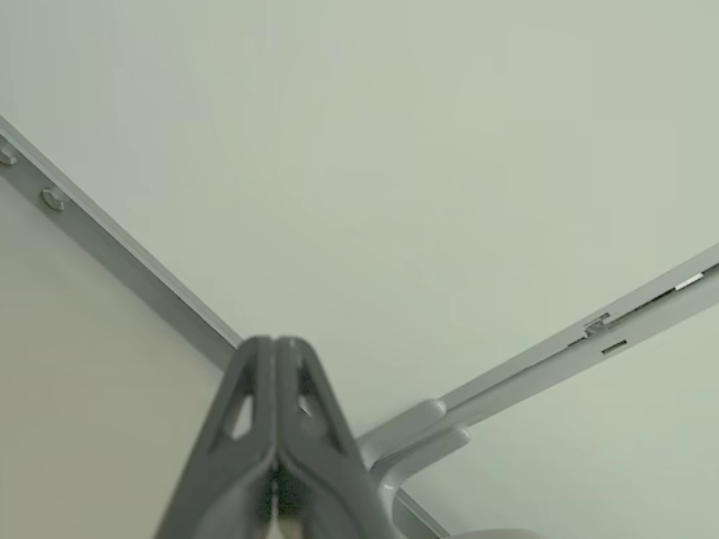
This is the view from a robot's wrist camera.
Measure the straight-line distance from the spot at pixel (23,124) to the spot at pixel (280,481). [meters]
0.791 meters
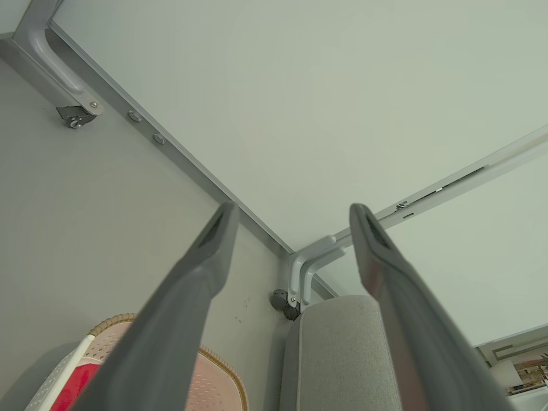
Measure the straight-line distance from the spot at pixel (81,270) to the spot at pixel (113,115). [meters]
0.430 meters
